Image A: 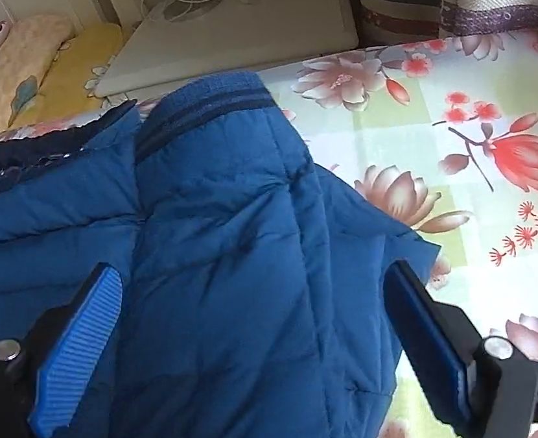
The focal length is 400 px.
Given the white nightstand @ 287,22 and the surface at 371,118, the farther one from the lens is the white nightstand @ 287,22.
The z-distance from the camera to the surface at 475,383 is 7.1 centimetres.
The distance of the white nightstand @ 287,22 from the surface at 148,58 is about 29.0 centimetres.
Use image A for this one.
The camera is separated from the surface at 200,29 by 75.3 centimetres.
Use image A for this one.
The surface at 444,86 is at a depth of 26.7 centimetres.
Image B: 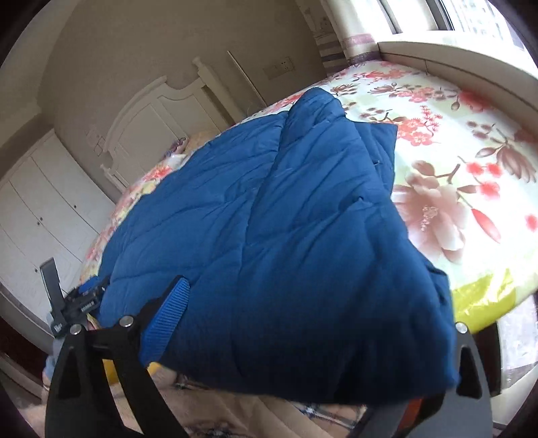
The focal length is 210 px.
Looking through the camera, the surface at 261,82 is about 103.9 centimetres away.
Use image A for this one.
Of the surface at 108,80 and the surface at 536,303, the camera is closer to the surface at 536,303.
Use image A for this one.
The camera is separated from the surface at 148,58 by 73.4 centimetres.
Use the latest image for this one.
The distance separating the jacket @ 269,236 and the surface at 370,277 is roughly 6.2 centimetres.
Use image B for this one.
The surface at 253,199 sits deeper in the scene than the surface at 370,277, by 6.7 centimetres.
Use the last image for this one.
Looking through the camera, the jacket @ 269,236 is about 12.1 centimetres away.
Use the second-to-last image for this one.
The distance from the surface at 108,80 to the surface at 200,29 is 21.8 centimetres.
